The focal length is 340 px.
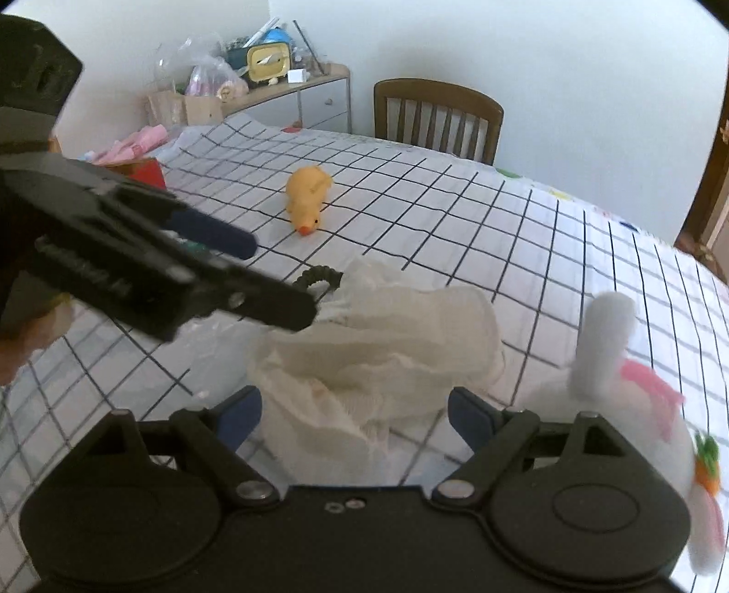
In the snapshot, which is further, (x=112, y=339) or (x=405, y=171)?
(x=405, y=171)

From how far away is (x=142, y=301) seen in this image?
0.286 feet

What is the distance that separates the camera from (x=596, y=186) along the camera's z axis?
91.0 centimetres

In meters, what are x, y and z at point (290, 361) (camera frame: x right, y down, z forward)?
(-0.040, 0.035, 0.180)

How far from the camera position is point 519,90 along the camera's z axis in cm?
85.1

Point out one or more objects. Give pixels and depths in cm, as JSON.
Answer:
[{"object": "white plush rabbit", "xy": [640, 403], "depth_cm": 9.1}]

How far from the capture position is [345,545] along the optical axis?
0.04m

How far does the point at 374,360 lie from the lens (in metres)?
0.18

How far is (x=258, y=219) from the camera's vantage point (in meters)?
0.35

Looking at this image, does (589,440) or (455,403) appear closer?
(589,440)

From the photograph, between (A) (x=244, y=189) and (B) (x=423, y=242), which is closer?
(B) (x=423, y=242)

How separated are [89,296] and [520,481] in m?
0.12

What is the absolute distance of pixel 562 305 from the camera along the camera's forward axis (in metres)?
0.25

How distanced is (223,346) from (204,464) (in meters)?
0.18

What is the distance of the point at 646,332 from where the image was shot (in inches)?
9.07

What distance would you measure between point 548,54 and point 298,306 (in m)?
1.11

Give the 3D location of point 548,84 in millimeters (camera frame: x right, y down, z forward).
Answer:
(567, -658, 791)

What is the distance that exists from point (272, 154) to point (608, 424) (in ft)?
1.73
